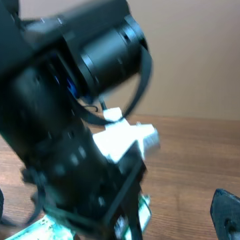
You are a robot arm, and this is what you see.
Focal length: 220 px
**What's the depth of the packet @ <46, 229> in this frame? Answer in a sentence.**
It's roughly 0.26 m from the lens.

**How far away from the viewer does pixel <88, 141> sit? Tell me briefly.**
Estimated at 0.16 m.

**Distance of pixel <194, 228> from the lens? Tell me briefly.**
Depth: 0.30 m.

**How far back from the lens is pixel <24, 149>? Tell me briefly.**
Close to 0.13 m.

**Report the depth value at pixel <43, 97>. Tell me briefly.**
0.13 m from the camera.

